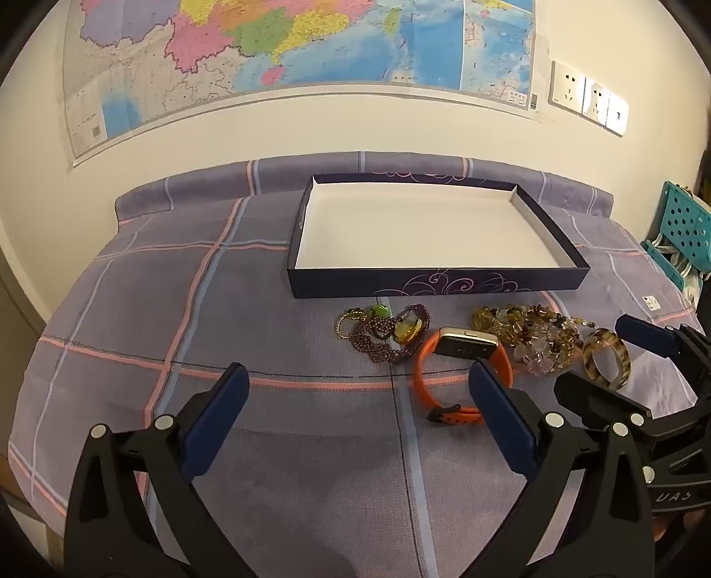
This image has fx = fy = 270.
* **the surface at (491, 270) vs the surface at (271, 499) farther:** The surface at (491, 270)
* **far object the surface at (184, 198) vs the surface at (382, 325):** The surface at (184, 198)
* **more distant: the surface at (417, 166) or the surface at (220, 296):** The surface at (417, 166)
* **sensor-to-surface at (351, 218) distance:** 0.304 m
